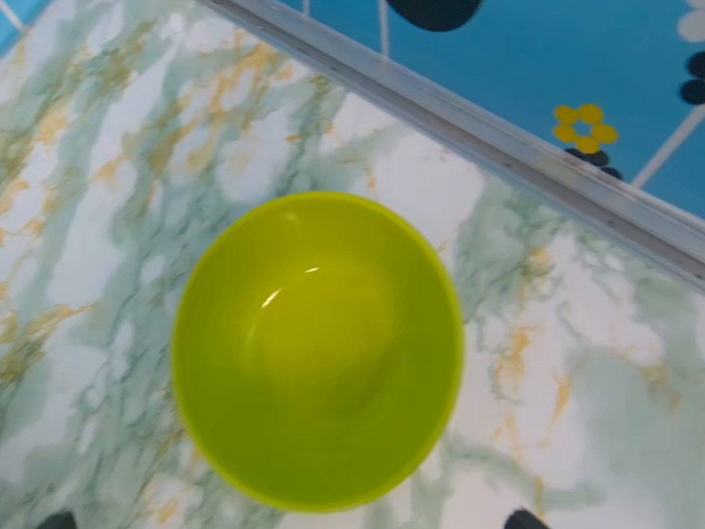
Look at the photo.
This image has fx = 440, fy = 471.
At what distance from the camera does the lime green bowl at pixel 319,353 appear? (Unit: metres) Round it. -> 0.21
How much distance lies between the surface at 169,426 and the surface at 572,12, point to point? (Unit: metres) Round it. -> 0.27
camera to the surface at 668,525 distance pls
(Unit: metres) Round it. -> 0.18
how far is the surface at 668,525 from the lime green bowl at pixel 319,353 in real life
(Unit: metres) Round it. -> 0.15
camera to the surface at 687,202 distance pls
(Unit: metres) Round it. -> 0.25
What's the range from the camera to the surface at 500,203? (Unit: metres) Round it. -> 0.23
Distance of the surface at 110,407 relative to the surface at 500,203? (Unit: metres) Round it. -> 0.23
